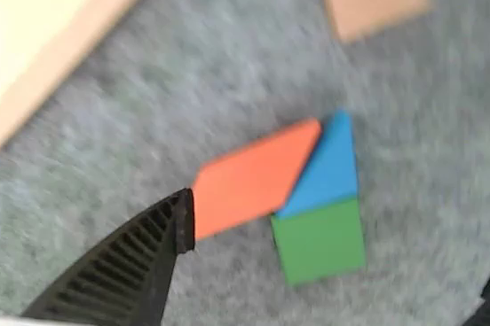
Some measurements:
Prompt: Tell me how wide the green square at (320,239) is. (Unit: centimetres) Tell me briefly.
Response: To fit around the green square at (320,239), the fingers should spread 3.5 centimetres.

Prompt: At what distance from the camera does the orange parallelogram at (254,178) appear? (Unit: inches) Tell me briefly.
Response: The orange parallelogram at (254,178) has a depth from the camera of 6.1 inches.

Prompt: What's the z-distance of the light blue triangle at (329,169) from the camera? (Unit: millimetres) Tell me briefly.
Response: The z-distance from the camera to the light blue triangle at (329,169) is 155 millimetres.

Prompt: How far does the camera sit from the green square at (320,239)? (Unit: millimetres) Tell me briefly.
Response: Measured from the camera, the green square at (320,239) is 166 millimetres away.

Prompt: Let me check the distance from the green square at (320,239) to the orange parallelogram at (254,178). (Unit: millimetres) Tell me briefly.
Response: The green square at (320,239) and the orange parallelogram at (254,178) are 40 millimetres apart.

